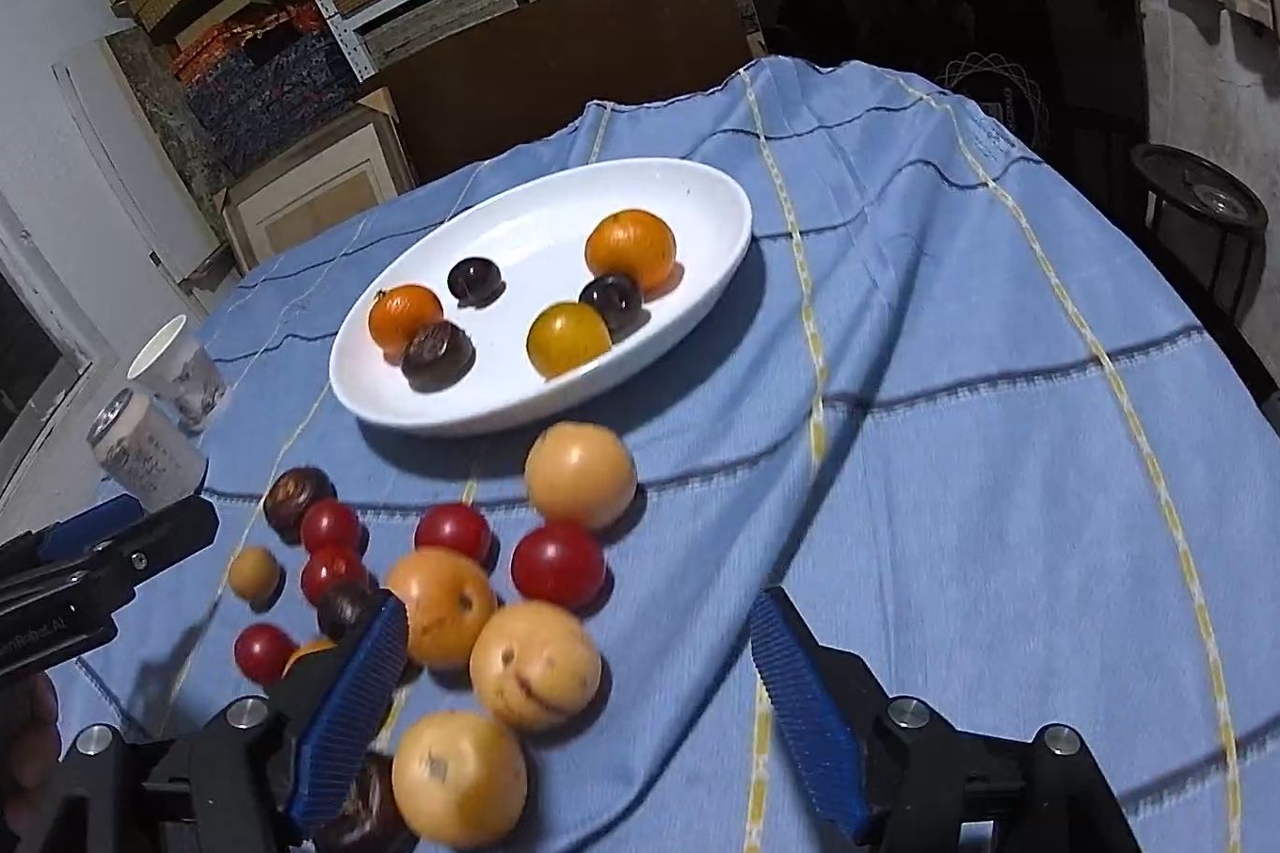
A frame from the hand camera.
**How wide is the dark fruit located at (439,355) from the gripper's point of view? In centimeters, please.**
I'd put it at 4.0 centimeters.

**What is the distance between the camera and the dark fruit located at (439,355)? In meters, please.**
The dark fruit located at (439,355) sits about 0.297 meters away.

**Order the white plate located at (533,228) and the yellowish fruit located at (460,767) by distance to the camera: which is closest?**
I'd say the yellowish fruit.

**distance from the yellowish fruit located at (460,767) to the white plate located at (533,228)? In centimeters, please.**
About 35.9 centimeters apart.

